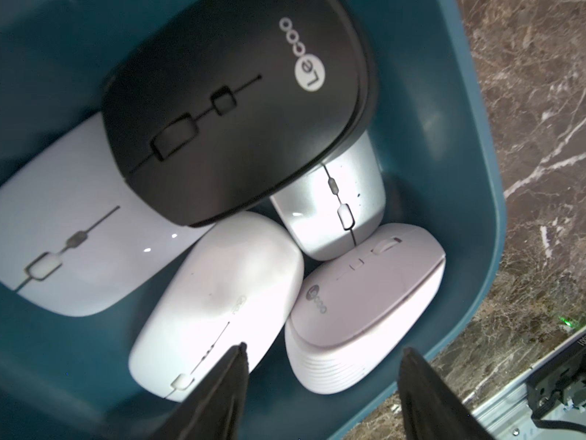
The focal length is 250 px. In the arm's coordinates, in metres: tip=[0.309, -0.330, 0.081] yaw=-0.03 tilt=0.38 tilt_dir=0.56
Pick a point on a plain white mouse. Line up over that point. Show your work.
Plain white mouse: pixel (331, 205)
Where the gripper would land: (304, 313)
Offset right in the image ≈ 0.017 m
Offset up in the image ≈ 0.048 m
Image right, in the arm's axes = (cos(yaw), sin(yaw)) = (cos(-0.03), sin(-0.03)) = (1.000, -0.030)
Image up, in the arm's axes = (-sin(yaw), cos(yaw)) = (0.030, 1.000)
Move = offset right × image right + offset up × image up = 0.017 × (1.000, -0.030) + 0.048 × (0.030, 1.000) = (0.018, 0.047) m
Goal = tip + move = (0.309, -0.330) + (0.018, 0.047) = (0.327, -0.283) m
Distance to move = √(0.018² + 0.047²) = 0.050 m
Already lined up (within 0.02 m)? 0.050 ≥ 0.02, so no
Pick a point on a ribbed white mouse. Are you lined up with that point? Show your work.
Ribbed white mouse: pixel (365, 297)
Where the gripper would land: (304, 313)
Offset right in the image ≈ 0.027 m
Offset up in the image ≈ 0.010 m
Image right, in the arm's axes = (cos(yaw), sin(yaw)) = (cos(-0.03), sin(-0.03)) = (1.000, -0.030)
Image up, in the arm's axes = (-sin(yaw), cos(yaw)) = (0.030, 1.000)
Move = offset right × image right + offset up × image up = 0.027 × (1.000, -0.030) + 0.010 × (0.030, 1.000) = (0.027, 0.009) m
Goal = tip + move = (0.309, -0.330) + (0.027, 0.009) = (0.336, -0.321) m
Distance to move = √(0.027² + 0.009²) = 0.028 m
Lined up (within 0.02 m)? 0.028 ≥ 0.02, so no
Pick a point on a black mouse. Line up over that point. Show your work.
Black mouse: pixel (243, 94)
Where the gripper would land: (304, 313)
Offset right in the image ≈ -0.022 m
Offset up in the image ≈ 0.088 m
Image right, in the arm's axes = (cos(yaw), sin(yaw)) = (cos(-0.03), sin(-0.03)) = (1.000, -0.030)
Image up, in the arm's axes = (-sin(yaw), cos(yaw)) = (0.030, 1.000)
Move = offset right × image right + offset up × image up = -0.022 × (1.000, -0.030) + 0.088 × (0.030, 1.000) = (-0.019, 0.089) m
Goal = tip + move = (0.309, -0.330) + (-0.019, 0.089) = (0.290, -0.241) m
Distance to move = √((-0.019)² + 0.089²) = 0.091 m
Already lined up (within 0.02 m)? 0.091 ≥ 0.02, so no
